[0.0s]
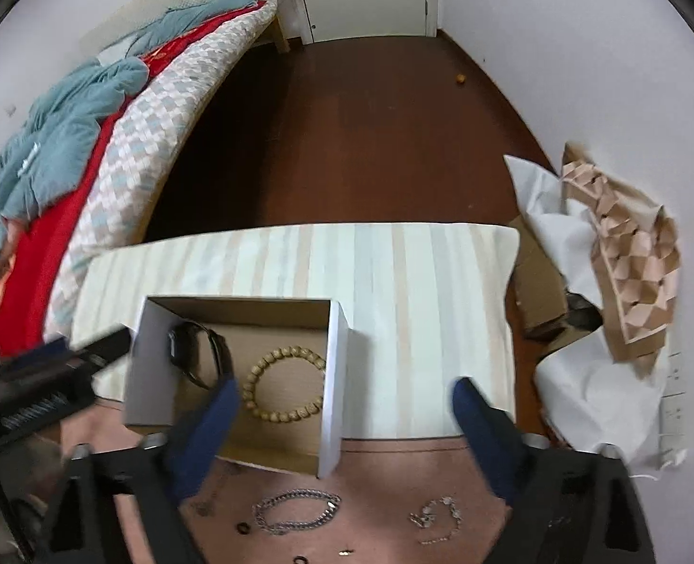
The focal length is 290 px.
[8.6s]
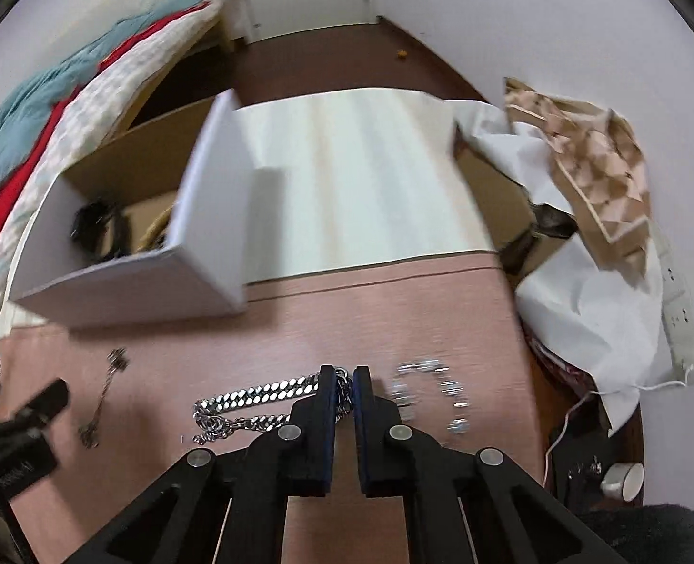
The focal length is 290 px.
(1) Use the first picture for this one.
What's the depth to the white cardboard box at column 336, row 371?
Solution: 18.3 cm
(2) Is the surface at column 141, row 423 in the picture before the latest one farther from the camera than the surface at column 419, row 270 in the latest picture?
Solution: yep
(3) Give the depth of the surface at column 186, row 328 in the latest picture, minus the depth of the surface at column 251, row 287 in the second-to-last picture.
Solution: -13.1 cm
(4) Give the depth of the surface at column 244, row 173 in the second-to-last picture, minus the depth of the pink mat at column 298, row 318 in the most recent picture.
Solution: 82.6 cm
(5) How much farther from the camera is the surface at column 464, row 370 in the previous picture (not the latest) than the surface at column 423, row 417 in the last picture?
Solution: 10.4 cm
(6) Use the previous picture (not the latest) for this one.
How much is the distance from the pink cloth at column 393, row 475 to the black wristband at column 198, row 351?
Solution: 21.3 cm
